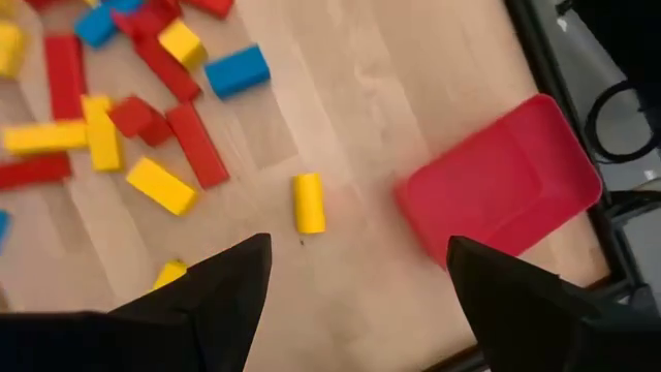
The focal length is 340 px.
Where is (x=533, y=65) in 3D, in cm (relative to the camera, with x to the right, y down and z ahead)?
(24.5, -14.8, 40.1)

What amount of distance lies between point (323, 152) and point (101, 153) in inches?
8.94

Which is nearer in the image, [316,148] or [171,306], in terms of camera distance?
[171,306]

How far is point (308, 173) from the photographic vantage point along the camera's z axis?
14.65 inches

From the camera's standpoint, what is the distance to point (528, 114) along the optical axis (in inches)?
14.07

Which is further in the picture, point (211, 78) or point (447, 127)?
point (447, 127)

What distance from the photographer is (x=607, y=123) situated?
1.34 m

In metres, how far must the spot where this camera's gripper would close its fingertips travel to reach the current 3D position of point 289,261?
0.27

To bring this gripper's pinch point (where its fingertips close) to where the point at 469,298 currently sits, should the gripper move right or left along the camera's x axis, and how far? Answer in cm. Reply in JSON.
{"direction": "right", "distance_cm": 2.8}

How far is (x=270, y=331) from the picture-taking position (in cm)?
36.5

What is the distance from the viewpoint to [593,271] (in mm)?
409

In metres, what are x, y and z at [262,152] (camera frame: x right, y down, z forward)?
(-0.075, -0.039, 0.367)

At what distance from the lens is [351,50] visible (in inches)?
14.98

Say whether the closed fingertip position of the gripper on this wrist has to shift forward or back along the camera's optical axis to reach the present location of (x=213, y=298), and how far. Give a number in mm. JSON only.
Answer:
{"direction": "back", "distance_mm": 45}

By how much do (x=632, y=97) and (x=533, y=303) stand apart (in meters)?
1.77

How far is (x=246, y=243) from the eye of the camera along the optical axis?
9.2cm

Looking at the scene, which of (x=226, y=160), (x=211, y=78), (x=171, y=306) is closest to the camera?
(x=171, y=306)

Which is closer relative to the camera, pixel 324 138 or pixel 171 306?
pixel 171 306

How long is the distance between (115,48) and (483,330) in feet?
1.38

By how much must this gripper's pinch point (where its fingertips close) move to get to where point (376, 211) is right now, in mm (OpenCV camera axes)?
(41, 8, 272)

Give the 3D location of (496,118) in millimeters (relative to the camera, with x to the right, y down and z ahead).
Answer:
(198, -84, 400)

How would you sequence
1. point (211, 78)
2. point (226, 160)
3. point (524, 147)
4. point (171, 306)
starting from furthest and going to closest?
1. point (524, 147)
2. point (226, 160)
3. point (211, 78)
4. point (171, 306)

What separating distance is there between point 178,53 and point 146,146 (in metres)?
0.10

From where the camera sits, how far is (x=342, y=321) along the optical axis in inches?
14.75

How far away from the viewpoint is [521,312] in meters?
0.07

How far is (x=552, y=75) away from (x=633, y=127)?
1375mm

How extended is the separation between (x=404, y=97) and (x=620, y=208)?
0.29 metres
